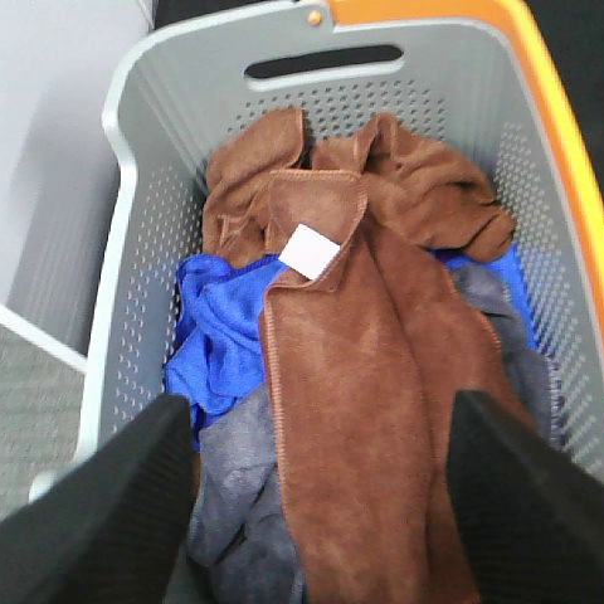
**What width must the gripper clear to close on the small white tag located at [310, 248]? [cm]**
3.2 cm

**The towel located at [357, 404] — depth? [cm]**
36.5 cm

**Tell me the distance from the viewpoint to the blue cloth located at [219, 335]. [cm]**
42.1 cm

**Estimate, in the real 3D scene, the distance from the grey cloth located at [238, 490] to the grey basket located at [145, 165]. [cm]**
21.7 cm

